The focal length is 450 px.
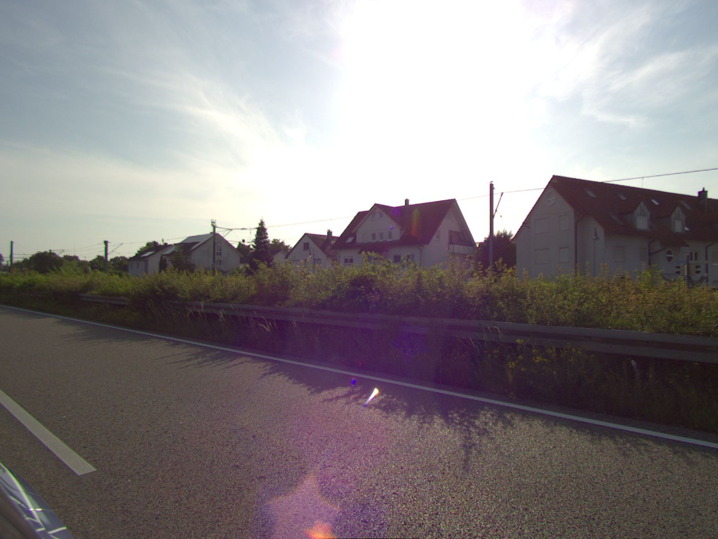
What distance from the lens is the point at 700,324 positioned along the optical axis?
4.79 metres

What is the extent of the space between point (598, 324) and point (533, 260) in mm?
38604

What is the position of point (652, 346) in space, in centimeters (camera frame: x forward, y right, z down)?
(491, 331, 84)

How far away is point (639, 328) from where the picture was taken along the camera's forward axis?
4.99 m

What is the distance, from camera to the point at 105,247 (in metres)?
66.7

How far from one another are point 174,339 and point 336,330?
181 inches

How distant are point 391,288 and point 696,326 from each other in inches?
183

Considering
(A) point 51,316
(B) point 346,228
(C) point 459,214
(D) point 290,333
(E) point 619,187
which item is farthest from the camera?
(B) point 346,228

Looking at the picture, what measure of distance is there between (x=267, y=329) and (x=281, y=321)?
37cm

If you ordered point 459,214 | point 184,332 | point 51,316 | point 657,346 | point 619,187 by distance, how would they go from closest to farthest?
point 657,346, point 184,332, point 51,316, point 619,187, point 459,214

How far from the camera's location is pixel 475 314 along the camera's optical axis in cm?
673

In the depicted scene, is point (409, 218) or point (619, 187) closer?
point (619, 187)

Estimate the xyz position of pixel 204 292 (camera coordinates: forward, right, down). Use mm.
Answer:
(13177, -4470, 646)

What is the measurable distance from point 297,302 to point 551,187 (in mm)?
36111

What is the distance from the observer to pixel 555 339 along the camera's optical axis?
5625 millimetres

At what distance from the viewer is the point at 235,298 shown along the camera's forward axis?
37.6ft

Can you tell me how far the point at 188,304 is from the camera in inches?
491

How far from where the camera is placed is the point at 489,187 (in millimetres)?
24862

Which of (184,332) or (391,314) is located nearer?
(391,314)

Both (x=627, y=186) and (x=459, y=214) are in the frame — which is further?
(x=459, y=214)

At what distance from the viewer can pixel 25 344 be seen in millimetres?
10338

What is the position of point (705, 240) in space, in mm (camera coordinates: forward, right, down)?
(40782, 32572, -2651)

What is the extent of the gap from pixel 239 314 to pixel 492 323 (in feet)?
21.2
